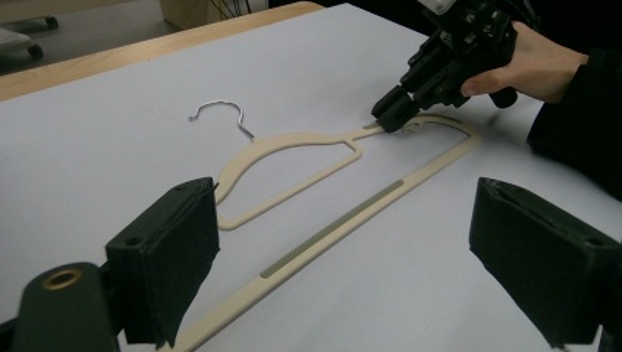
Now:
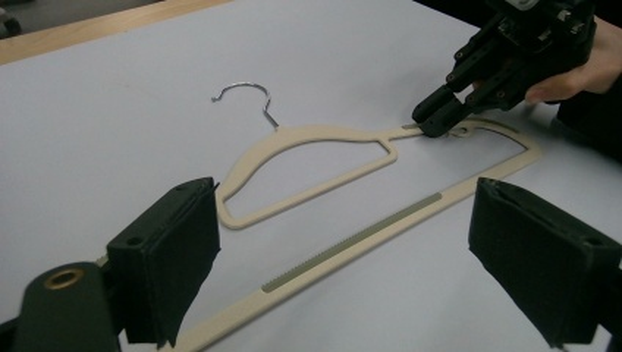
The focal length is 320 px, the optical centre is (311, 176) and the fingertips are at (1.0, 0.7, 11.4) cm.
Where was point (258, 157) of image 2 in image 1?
[240, 165]
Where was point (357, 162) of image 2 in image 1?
[328, 161]
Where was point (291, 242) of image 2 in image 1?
[280, 238]
